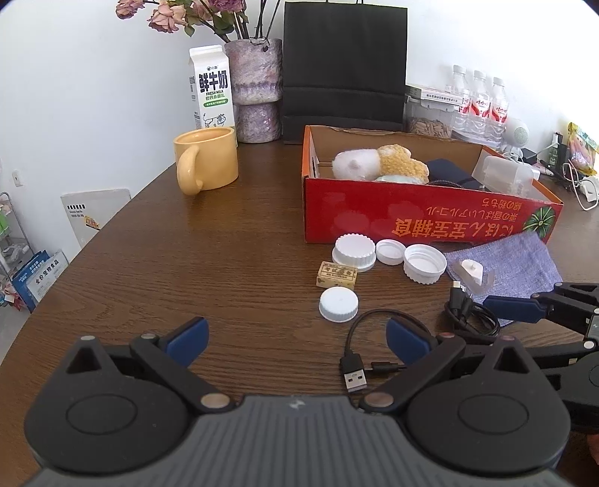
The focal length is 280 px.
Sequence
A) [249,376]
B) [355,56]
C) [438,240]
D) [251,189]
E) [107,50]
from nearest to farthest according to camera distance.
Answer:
1. [249,376]
2. [438,240]
3. [251,189]
4. [355,56]
5. [107,50]

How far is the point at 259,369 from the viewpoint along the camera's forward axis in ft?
0.560

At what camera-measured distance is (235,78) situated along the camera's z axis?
1.619ft

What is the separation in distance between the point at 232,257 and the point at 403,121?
501 mm

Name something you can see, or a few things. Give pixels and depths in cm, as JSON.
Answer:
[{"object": "small yellow box", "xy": [336, 275], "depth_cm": 22.5}, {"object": "black paper bag", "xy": [344, 67], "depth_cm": 47.5}, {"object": "red cardboard box", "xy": [411, 221], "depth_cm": 25.5}, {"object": "vase", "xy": [256, 90], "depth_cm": 50.7}, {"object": "yellow mug", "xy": [207, 159], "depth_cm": 36.4}, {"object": "milk carton", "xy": [211, 88], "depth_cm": 46.8}]

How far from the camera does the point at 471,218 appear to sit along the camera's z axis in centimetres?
24.7

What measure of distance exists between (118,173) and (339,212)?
86.2 cm

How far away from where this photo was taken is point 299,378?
16.6 cm

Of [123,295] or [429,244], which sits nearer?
[123,295]

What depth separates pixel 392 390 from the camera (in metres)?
0.062

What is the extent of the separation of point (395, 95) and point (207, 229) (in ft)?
1.512

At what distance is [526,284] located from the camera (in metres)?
0.215

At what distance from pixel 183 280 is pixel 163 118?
64.9cm

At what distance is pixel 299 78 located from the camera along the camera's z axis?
499 mm

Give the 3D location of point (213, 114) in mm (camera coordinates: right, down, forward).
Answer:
(-170, -276, 501)

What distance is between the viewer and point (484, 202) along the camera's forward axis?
23.4 cm

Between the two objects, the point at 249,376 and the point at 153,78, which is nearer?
the point at 249,376

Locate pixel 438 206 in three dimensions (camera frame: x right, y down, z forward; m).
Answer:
(0.135, -0.042, 0.241)
